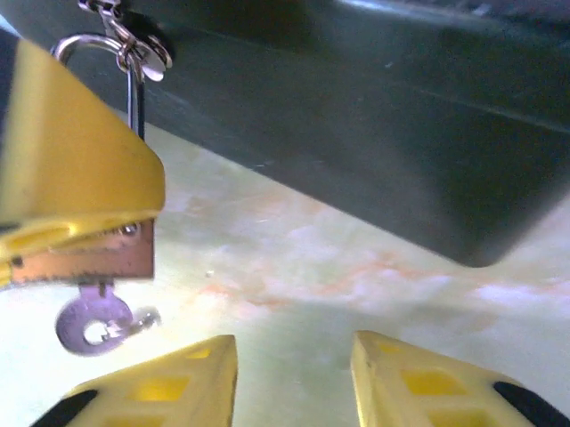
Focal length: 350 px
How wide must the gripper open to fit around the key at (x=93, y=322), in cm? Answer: 1.5 cm
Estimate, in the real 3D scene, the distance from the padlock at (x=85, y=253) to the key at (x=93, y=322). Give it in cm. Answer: 2.1 cm
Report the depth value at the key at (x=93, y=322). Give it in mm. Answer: 87 mm
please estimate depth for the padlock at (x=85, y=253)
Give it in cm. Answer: 7.8 cm
